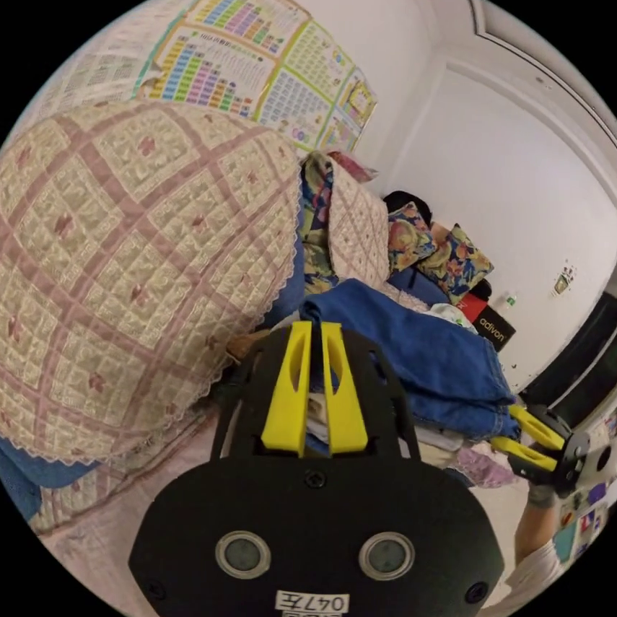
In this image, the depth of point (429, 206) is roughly 155.6 cm.
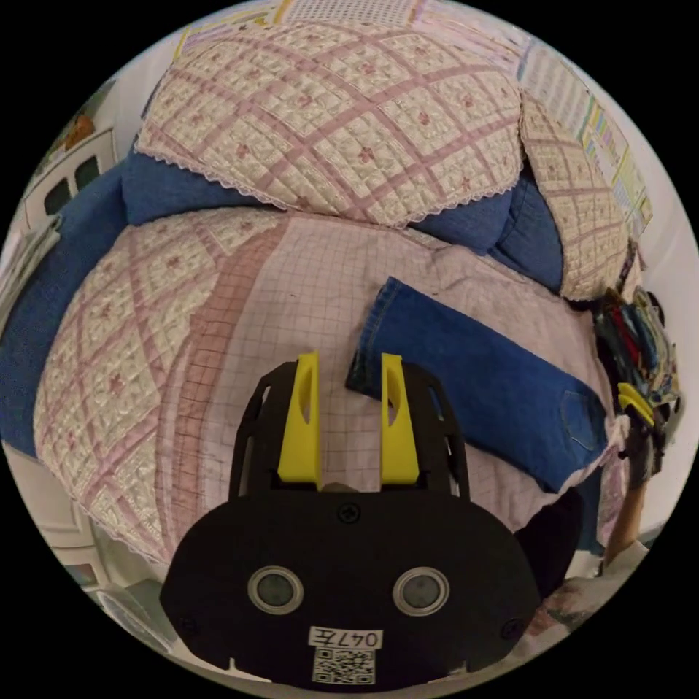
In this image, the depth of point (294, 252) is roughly 33.4 cm.
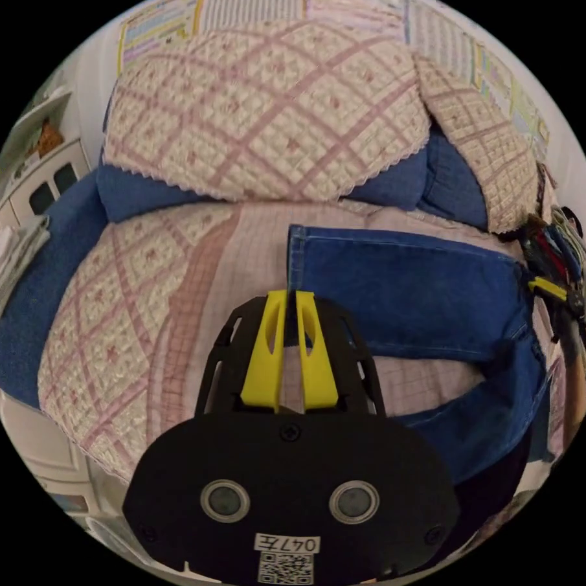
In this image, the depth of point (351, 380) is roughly 6.8 cm.
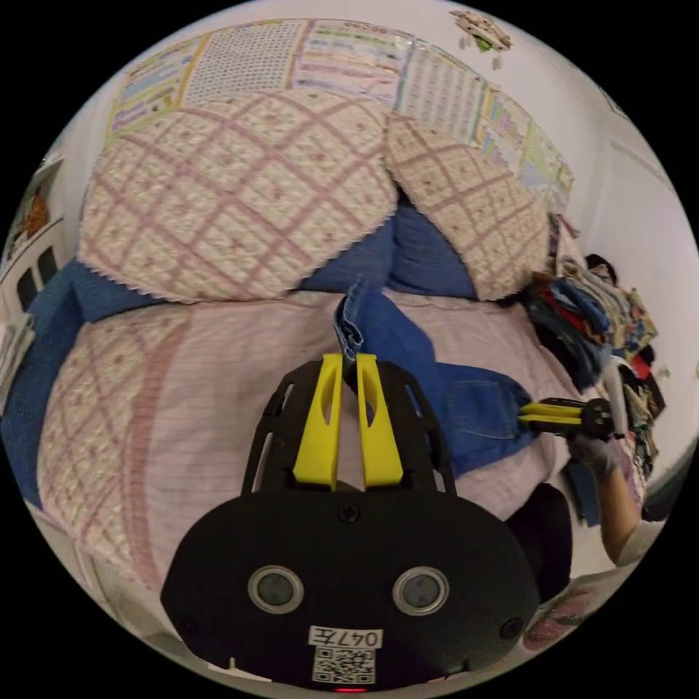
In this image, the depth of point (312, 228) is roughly 44.6 cm.
